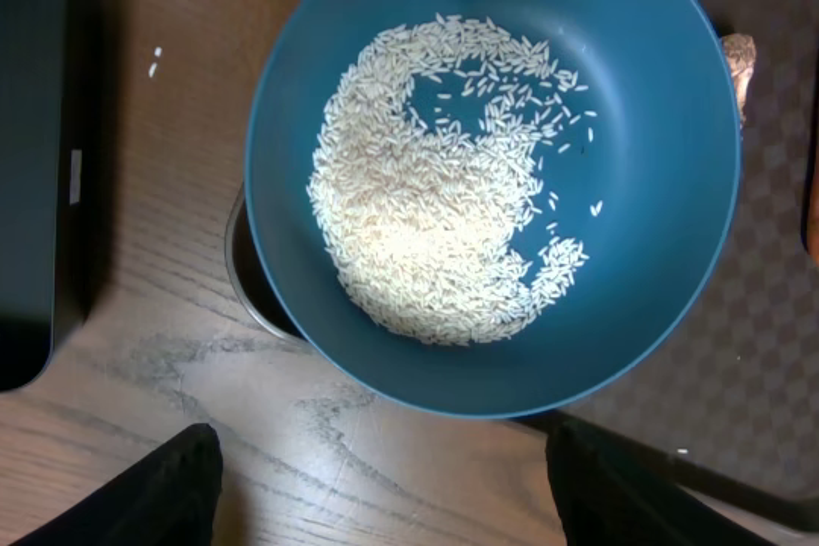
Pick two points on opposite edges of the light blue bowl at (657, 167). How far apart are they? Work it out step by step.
Physical span ≈ 19.9 cm
Edges: (247, 208), (733, 208)
Span in pixels = 733 − 247 = 486 px
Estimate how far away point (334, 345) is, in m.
0.205
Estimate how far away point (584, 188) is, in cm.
24.4
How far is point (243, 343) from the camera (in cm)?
25.1
